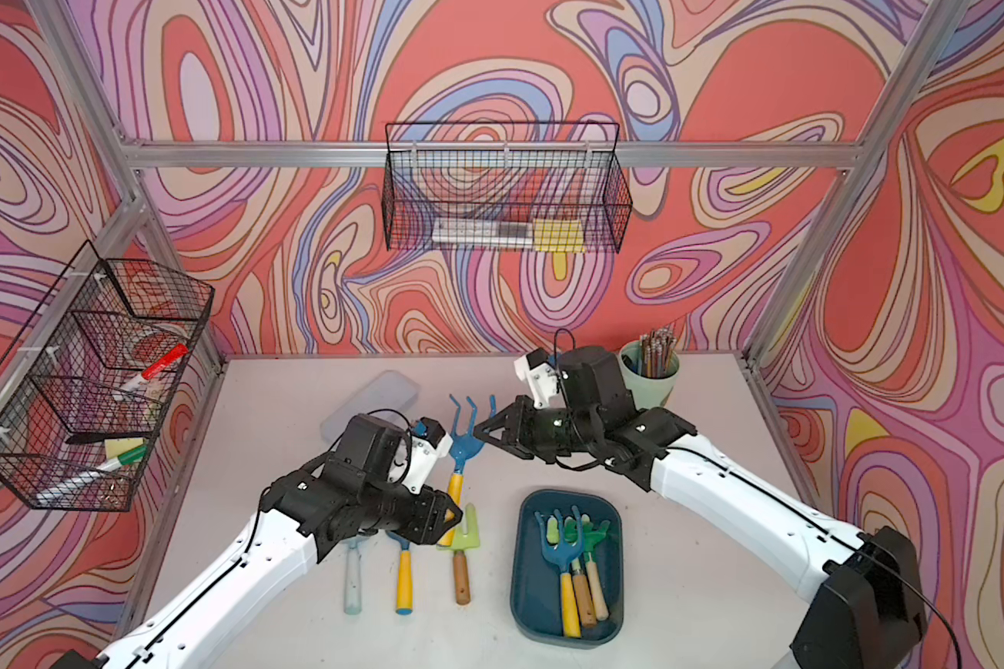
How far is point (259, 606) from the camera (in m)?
0.488
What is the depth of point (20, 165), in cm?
72.2
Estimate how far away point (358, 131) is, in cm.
91.3
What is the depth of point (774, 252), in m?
1.077
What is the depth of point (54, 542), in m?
0.787
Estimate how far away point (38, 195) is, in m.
0.754
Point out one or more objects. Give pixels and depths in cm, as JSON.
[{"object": "teal storage box", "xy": [536, 607], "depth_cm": 87.0}, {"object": "blue tool yellow handle", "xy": [563, 553], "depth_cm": 92.6}, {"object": "pencils in cup", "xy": [657, 346], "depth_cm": 99.5}, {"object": "yellow eraser in basket", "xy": [568, 230], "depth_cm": 92.7}]
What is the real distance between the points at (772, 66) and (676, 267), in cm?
36.0
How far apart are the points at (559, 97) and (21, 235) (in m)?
0.779
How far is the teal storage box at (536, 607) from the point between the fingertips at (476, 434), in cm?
29.7
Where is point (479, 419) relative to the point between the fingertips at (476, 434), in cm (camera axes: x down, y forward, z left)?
-2.0, 0.5, -0.4
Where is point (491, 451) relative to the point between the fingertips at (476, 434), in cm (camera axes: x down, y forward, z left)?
2.2, -2.8, -2.0
